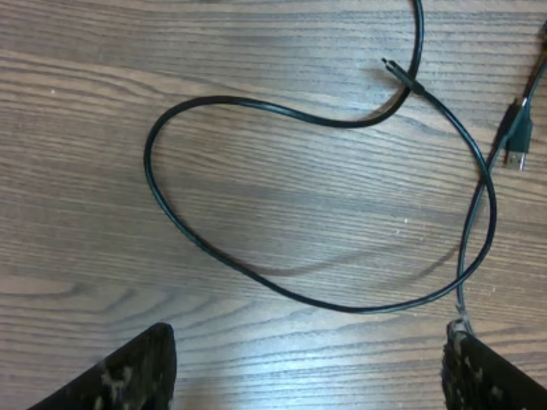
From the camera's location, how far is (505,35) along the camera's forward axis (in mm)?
304

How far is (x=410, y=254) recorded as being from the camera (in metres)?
0.337

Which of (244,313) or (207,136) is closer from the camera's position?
(207,136)

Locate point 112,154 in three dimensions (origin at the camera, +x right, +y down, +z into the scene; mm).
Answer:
(-116, -37, 325)

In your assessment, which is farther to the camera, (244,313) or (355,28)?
(244,313)

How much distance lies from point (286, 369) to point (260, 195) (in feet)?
0.481

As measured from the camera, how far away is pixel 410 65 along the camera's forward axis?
1.015 ft

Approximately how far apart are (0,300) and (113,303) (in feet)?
0.272

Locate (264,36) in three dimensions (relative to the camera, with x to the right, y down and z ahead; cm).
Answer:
(-0.5, -12.0, 30.7)

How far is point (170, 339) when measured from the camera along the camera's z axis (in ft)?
0.316

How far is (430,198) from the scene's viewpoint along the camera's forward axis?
1.077 ft

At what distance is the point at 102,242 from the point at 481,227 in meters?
0.295

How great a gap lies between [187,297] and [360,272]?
137 millimetres

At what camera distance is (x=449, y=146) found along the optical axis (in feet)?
1.051

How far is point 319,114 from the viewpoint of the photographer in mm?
317

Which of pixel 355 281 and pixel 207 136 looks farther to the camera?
pixel 355 281

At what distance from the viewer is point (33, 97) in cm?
31.7

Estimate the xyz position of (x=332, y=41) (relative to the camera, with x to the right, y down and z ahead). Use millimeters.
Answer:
(43, -118, 307)

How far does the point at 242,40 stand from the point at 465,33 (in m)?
0.164

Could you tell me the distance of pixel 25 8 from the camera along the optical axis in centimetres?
30.6

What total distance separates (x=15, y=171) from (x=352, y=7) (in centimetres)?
27.0
